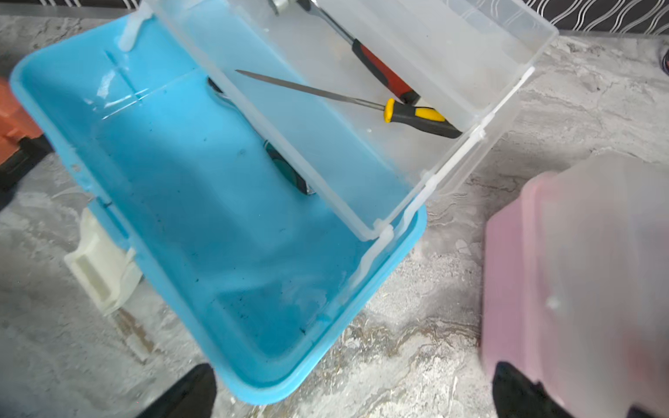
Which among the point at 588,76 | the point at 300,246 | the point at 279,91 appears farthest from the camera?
the point at 588,76

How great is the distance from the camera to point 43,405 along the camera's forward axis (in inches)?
8.43

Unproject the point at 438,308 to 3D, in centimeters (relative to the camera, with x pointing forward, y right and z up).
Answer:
(25.4, 9.0, -7.9)

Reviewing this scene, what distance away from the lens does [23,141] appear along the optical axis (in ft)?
0.759

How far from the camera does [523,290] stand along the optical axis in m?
0.201

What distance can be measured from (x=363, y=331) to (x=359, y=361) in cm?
2.0

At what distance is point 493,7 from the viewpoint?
0.648 ft

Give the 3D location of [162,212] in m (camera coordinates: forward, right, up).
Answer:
(0.254, -0.140, -0.001)

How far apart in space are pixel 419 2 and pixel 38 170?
1.056 feet

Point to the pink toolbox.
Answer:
[623,275]

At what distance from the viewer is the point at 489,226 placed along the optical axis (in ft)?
0.881

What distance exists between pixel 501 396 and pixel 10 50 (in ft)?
1.467

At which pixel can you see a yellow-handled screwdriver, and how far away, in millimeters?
[419, 118], 209 millimeters

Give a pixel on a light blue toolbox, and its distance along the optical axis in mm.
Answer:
(197, 189), 262 mm

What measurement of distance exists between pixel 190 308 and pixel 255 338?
76 mm

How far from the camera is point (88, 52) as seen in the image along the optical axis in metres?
0.229

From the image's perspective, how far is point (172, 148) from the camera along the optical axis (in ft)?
0.881

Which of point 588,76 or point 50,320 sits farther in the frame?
point 588,76

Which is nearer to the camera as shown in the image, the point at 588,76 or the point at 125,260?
the point at 125,260

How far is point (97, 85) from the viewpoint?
247mm
